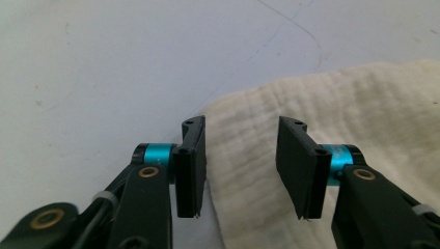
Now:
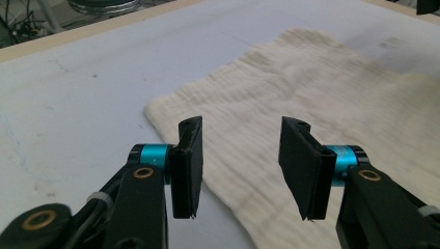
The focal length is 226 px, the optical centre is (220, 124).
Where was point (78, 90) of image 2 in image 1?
out of view
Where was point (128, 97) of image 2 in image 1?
[20, 169]
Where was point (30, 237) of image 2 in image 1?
on the gripper
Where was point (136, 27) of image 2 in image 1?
out of view
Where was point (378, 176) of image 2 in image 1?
on the gripper
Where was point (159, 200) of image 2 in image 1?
on the gripper
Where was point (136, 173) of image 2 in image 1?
on the gripper
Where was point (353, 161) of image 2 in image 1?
on the gripper
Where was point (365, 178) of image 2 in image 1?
on the gripper
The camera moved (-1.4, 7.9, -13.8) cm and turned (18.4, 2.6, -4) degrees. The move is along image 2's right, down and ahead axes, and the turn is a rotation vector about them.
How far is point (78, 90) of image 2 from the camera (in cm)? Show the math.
Same point in image 1: out of view, so can't triangulate
Estimated depth: about 24.0 cm
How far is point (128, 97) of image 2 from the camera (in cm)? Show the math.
Same point in image 1: (20, 169)
Lens distortion: small
With the camera's turn undone = (20, 169) rotated by (-18.4, -2.6, 4) degrees = (-31, 239)
Disparity in x = -31 - 128 = -159 px
Pixels from centre = -31 - 220 = -251 px
Depth = (focal length * move right - pixels from centre * move ahead) / disparity = (226 * (-1.4) - (-251) * (-13.8)) / (-159) = (-316.4 - 3463.8) / (-159) = -3780.2 / (-159) = 23.8 cm
